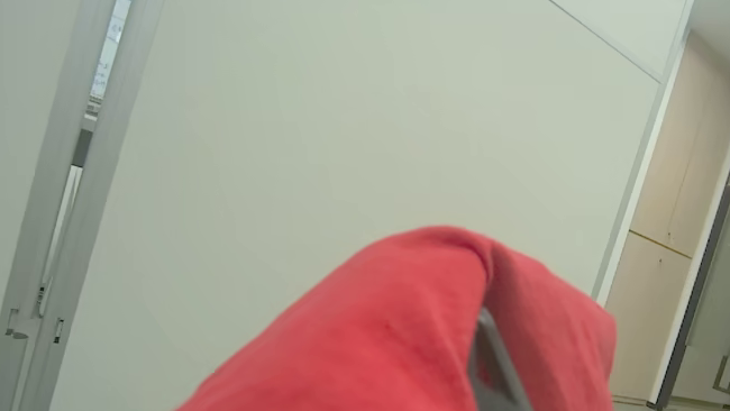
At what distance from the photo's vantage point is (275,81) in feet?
2.766

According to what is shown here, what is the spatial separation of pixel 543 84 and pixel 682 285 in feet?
11.736

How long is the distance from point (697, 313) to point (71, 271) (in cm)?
425.8

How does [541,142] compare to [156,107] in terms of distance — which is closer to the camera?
[156,107]

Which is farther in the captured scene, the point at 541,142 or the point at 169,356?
the point at 541,142

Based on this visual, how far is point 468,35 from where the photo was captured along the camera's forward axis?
3.213ft

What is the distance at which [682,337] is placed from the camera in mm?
3801

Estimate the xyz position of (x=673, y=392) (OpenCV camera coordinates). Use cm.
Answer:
(231.9, 140.2, 377.0)

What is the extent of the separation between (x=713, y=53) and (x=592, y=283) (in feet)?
11.634

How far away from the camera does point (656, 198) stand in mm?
3685

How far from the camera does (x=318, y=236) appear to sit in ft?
2.910

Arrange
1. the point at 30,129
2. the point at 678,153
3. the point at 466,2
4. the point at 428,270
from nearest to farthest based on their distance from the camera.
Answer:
the point at 428,270 < the point at 30,129 < the point at 466,2 < the point at 678,153

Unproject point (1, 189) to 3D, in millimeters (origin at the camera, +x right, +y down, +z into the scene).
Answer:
(-435, -17, 710)

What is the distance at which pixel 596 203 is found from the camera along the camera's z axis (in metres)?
1.151

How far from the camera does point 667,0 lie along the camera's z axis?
3.915 ft

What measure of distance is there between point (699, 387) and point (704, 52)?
2497 millimetres

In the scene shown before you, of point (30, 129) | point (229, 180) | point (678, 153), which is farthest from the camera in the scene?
point (678, 153)

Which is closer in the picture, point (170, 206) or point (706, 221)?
point (170, 206)

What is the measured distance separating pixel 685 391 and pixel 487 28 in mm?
3965

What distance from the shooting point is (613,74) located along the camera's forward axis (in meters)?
1.142

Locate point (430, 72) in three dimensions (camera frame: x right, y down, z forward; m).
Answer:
(0.113, -0.222, 0.954)

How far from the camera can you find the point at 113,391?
2.550 ft
